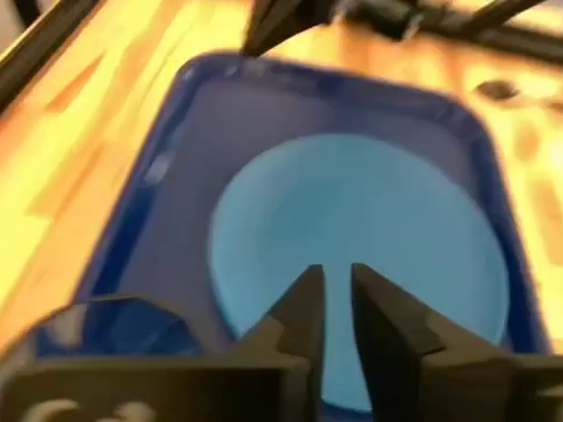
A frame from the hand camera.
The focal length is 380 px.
(1) Say which is more distant from the camera: the spot at (543, 172) or the spot at (320, 38).
a) the spot at (543, 172)
b) the spot at (320, 38)
Solution: b) the spot at (320, 38)
(2) Is the spot at (466, 134) farther from the camera than the spot at (395, 258), or is it the other way around?
a) the spot at (466, 134)
b) the spot at (395, 258)
Solution: a) the spot at (466, 134)
(3) I'd like the distance from the camera to the spot at (473, 217).
a) 1081mm
b) 1889mm
c) 354mm
d) 618mm
Solution: c) 354mm
(4) From this vantage point, how far off is the spot at (219, 53)?
a) 3067mm
b) 1596mm
c) 830mm
d) 432mm
Solution: d) 432mm
(5) What distance separates the spot at (415, 158) from the camera?
a) 790mm
b) 391mm
Solution: b) 391mm
